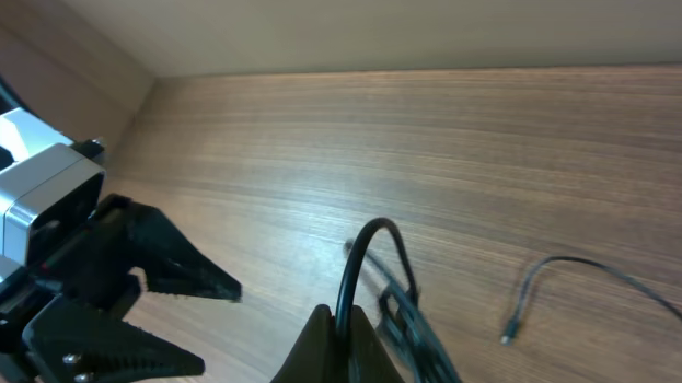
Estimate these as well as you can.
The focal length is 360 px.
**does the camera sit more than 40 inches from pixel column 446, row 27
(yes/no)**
No.

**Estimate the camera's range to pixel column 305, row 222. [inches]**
19.9 inches.

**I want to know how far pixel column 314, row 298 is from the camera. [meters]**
0.450 meters.

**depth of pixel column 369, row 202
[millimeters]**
472 millimeters.

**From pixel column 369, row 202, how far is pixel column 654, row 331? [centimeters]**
30.4 centimeters.

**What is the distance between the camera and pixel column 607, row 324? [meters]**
0.312 meters.

